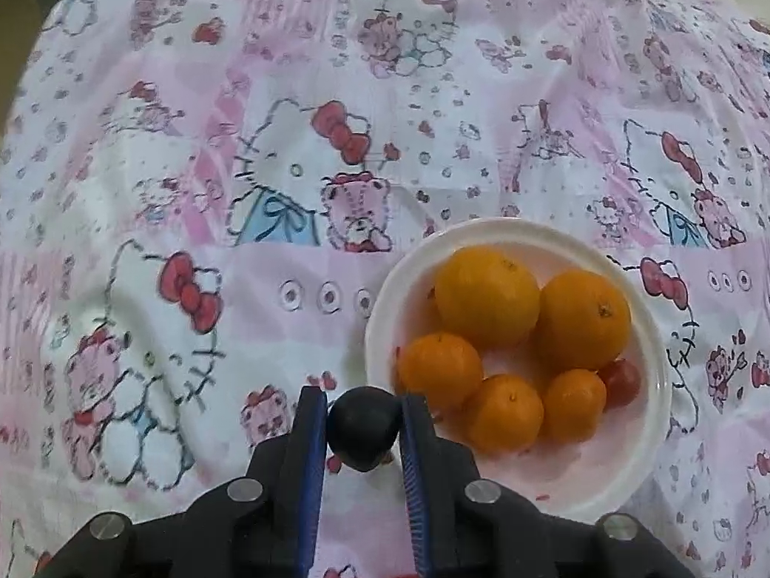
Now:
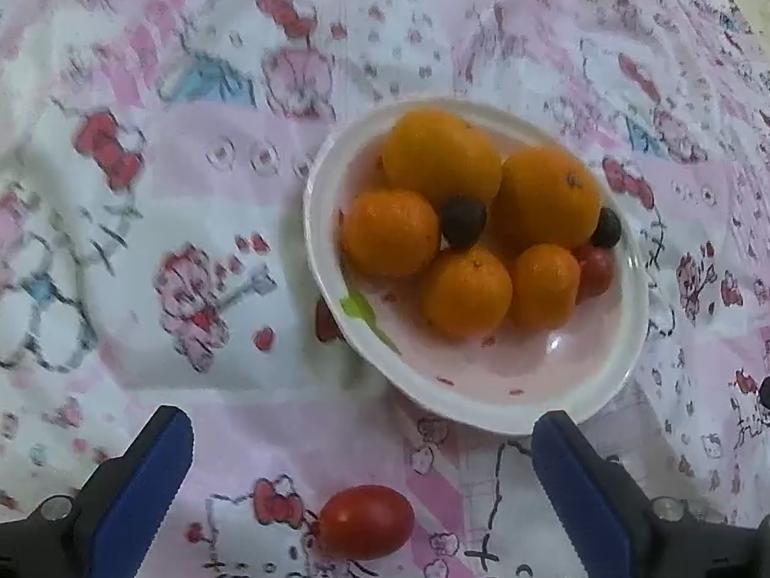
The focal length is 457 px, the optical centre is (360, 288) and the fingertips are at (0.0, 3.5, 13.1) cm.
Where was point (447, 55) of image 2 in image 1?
[494, 170]
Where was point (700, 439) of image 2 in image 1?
[711, 524]
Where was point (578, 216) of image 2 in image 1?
[606, 342]
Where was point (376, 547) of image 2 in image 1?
out of view
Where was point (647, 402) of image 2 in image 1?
[662, 497]
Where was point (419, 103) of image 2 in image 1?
[468, 230]
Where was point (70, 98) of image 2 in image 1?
[148, 240]
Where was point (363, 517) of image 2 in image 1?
out of view
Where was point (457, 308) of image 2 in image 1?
[495, 431]
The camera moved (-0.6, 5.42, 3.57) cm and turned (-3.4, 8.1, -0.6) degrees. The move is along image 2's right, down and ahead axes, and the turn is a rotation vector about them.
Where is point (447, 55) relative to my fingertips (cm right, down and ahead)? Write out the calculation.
Same point in image 1: (494, 170)
Lens distortion: too large to triangulate
Estimated depth ≈ 27.0 cm
Right of the camera ≈ 5.7 cm
Down from the camera ≈ -15.4 cm
Offset = (right, down, depth) − fingertips = (5.7, -15.4, 27.0) − (0.0, 3.5, 13.1) = (5.7, -18.9, 13.9) cm
Would the fingertips close on that exact spot? no
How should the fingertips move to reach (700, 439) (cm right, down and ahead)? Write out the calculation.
Same point in image 1: (711, 524)
Lens distortion: too large to triangulate
Estimated depth ≈ 20.9 cm
Right of the camera ≈ 20.6 cm
Down from the camera ≈ 9.2 cm
Offset = (right, down, depth) − fingertips = (20.6, 9.2, 20.9) − (0.0, 3.5, 13.1) = (20.6, 5.7, 7.8) cm
Would the fingertips close on that exact spot? no
